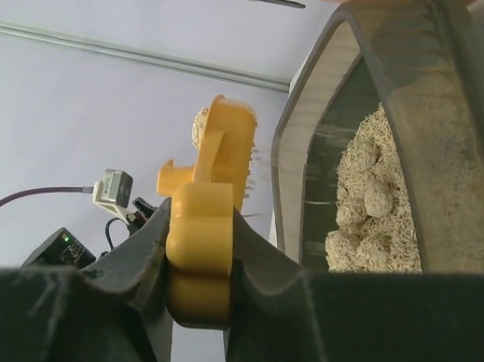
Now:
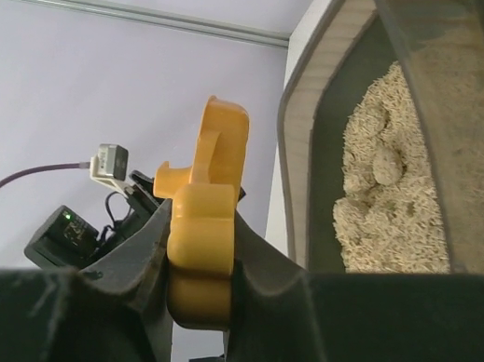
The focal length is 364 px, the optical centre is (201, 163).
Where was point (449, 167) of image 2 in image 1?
[421, 183]
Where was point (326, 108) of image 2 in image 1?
[320, 143]
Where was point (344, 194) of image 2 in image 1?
[337, 228]
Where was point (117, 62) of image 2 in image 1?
[123, 101]
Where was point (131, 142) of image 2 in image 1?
[132, 178]
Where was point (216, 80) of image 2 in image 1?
hidden
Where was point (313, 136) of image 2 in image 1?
[307, 170]
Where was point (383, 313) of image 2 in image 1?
on the gripper
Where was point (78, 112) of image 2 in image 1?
[83, 146]
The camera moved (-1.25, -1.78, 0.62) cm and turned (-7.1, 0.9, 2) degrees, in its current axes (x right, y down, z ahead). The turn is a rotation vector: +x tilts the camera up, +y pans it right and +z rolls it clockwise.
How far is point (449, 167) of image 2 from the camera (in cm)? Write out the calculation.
In image 1: (421, 183)
Lens distortion: small
Without the rotation = (421, 183) rotated by (7.1, -0.9, -2) degrees = (414, 130)
Disparity in y = 130 - 167 = -37 px
Pixels from centre = 130 - 163 = -33 px
Depth = (focal length * move down - pixels from centre * move ahead) / disparity = (364 * (-1.78) - (-33) * 0.62) / (-37) = (-647.92 - (-20.46)) / (-37) = -627.46 / (-37) = 17.0 cm
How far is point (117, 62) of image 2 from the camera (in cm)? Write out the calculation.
In image 1: (123, 101)
Lens distortion: small
Without the rotation = (123, 101) rotated by (7.1, -0.9, -2) degrees = (112, 56)
Disparity in y = 56 - 62 = -6 px, too small to triangulate
Depth by eye ~ 92.8 cm
